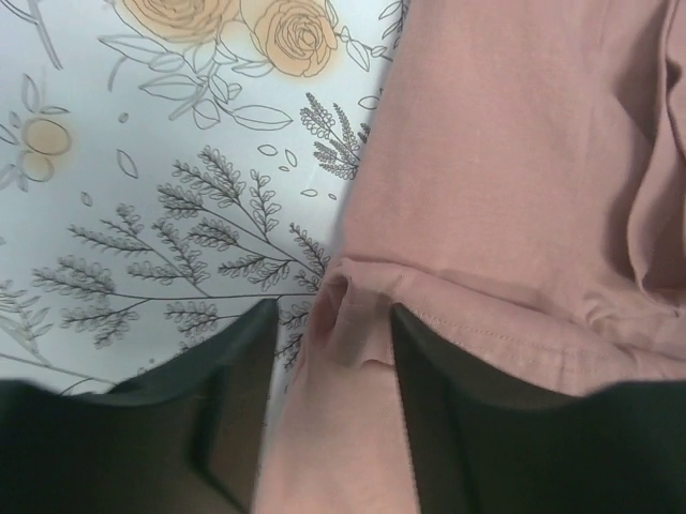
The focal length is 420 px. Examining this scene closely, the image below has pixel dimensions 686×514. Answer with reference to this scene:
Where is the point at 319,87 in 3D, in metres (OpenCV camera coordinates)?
(-0.005, -0.062, 0.150)

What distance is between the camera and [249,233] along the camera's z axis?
0.507 feet

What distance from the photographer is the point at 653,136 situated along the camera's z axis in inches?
6.72

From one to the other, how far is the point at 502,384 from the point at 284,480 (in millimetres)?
127

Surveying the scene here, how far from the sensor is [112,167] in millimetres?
138

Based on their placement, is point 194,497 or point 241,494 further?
point 241,494

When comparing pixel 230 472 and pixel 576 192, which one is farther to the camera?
pixel 576 192

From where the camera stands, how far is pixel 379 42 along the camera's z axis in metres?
0.152

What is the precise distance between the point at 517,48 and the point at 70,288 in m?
0.179

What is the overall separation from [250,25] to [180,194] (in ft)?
0.202

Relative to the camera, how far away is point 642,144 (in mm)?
172

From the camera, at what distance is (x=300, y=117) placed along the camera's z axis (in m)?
0.150

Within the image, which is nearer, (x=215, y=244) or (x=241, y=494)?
(x=241, y=494)

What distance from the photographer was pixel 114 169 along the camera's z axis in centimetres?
13.9

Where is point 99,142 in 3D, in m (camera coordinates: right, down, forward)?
(-0.077, -0.039, 0.136)

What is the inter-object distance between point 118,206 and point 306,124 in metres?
0.071

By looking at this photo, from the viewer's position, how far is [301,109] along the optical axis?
0.492 feet
